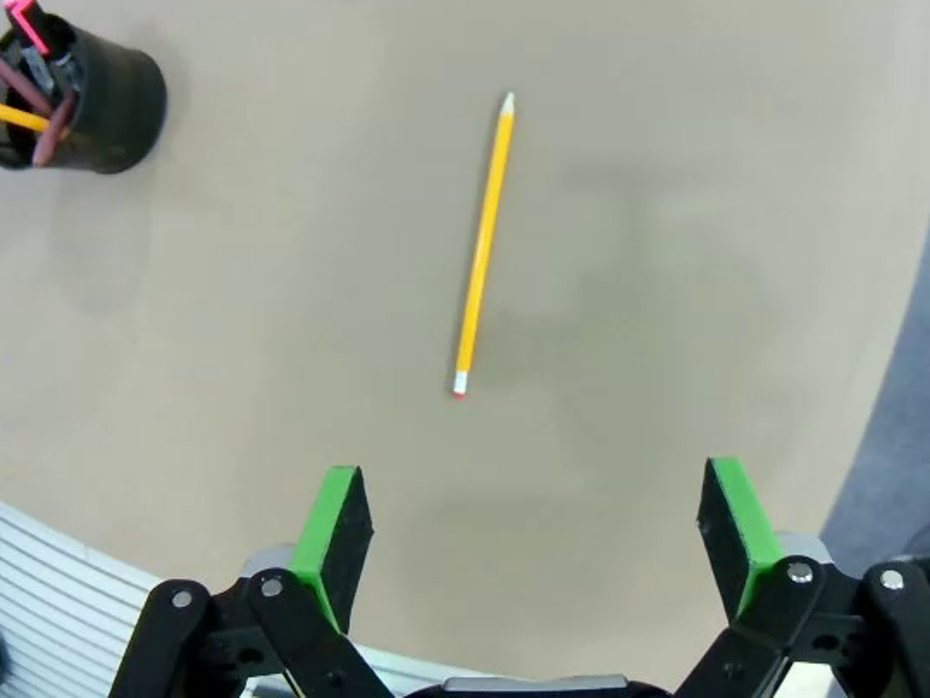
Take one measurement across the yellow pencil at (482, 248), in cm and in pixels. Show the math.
Real size ≈ 18.2 cm
Opposite edges: (457, 396), (510, 91)
Size in pixels = √((510 − 457)² + (396 − 91)²) = 310 px
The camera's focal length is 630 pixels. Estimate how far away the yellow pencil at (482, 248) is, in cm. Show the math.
Depth = focal length × real size ÷ size in pixels = 630 × 18.2 ÷ 310 = 37.0 cm
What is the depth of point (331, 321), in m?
0.36
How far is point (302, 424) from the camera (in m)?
0.37
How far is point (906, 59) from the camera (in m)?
0.37
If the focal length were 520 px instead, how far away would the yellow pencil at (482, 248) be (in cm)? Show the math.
Depth = focal length × real size ÷ size in pixels = 520 × 18.2 ÷ 310 = 30.5 cm
